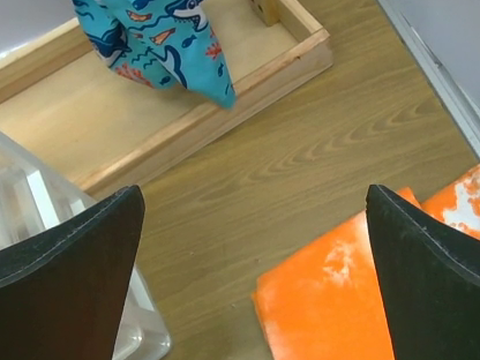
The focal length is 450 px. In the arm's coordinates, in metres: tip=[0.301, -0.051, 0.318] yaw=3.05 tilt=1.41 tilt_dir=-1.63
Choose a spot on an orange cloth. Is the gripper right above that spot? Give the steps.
Orange cloth: pixel (317, 302)
Spot straight below the gripper: (318, 322)
Error right in the picture ≈ 0.001 m
Error up in the picture ≈ 0.015 m
Picture right, in the arm's axes = (cos(yaw), sin(yaw)) = (cos(3.05), sin(3.05)) = (-0.996, 0.091)
Picture up, in the arm's axes = (-sin(yaw), cos(yaw)) = (-0.091, -0.996)
Move = error right · picture right + error up · picture up = 0.001 · (-0.996, 0.091) + 0.015 · (-0.091, -0.996) = (-0.002, -0.015) m
Goal = tip + move = (0.301, -0.051) + (-0.002, -0.015) = (0.299, -0.066) m
Length of the move = √((-0.002)² + (-0.015)²) = 0.015 m
Lined up (within 0.02 m)? 0.015 < 0.02, so yes
